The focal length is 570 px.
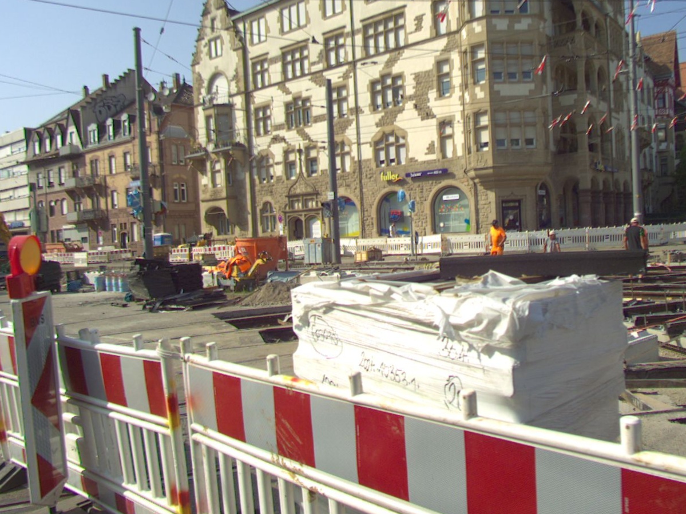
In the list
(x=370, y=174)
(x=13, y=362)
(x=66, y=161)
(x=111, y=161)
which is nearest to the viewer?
(x=13, y=362)

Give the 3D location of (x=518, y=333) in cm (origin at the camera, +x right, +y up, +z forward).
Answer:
(289, -122, 932)

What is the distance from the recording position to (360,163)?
1488 inches

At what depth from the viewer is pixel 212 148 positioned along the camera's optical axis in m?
45.8

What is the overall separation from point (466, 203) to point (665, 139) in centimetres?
3911

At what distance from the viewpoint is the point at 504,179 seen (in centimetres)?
3136

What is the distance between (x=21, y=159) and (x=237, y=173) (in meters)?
42.8

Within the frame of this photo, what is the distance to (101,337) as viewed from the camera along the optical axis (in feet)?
35.9

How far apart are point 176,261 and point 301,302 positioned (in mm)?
30749

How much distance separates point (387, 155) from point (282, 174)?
31.5ft

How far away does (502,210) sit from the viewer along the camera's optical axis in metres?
32.3

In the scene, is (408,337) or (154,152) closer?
(408,337)

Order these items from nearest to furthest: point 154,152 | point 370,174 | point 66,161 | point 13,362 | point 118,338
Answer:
point 13,362
point 118,338
point 370,174
point 154,152
point 66,161

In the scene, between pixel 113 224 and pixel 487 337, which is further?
pixel 113 224

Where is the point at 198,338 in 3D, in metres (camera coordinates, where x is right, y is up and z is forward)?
(-2.50, -1.37, 10.11)

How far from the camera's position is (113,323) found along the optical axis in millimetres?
13164

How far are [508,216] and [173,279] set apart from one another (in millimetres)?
26848

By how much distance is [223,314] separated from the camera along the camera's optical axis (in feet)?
43.0

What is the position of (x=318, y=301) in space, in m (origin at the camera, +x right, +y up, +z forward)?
(-0.57, -1.02, 13.45)

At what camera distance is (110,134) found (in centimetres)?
5889

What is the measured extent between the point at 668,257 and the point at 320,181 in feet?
85.7

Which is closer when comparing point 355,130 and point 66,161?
point 355,130

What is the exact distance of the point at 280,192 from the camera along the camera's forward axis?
43.1 metres
